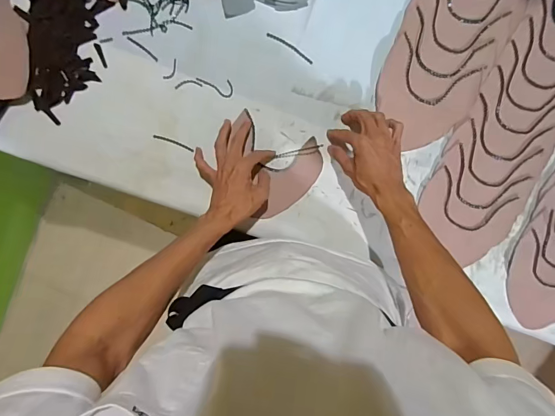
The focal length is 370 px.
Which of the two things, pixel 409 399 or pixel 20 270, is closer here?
pixel 409 399

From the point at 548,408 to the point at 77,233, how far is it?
162.1 centimetres

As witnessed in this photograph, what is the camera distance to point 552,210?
640 mm

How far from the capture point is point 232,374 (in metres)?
0.26

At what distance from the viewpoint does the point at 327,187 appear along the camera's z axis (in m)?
0.64

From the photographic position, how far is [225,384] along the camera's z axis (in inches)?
9.77

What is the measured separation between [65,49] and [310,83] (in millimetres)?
400

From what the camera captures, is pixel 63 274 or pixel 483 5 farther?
pixel 63 274

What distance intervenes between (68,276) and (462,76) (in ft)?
5.13

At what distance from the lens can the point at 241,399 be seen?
0.23 m

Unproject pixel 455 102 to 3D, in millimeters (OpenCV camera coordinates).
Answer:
(296, -176, 617)

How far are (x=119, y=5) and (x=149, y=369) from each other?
577 mm

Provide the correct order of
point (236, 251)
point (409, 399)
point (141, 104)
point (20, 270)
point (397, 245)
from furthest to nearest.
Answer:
point (20, 270) > point (141, 104) > point (236, 251) > point (397, 245) > point (409, 399)

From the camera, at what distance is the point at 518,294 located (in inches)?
26.05

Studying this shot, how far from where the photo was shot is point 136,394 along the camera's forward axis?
246mm

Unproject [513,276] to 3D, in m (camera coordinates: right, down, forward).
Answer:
(0.419, 0.122, 0.659)

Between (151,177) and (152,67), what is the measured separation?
0.18 meters

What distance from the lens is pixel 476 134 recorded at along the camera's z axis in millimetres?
623

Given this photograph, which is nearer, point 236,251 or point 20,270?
point 236,251

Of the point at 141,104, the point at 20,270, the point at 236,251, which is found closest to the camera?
the point at 236,251

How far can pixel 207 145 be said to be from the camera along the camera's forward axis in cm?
63.5

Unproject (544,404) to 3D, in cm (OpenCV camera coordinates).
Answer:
(20.2, 14.9, 28.1)

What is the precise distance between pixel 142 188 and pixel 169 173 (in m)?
0.06
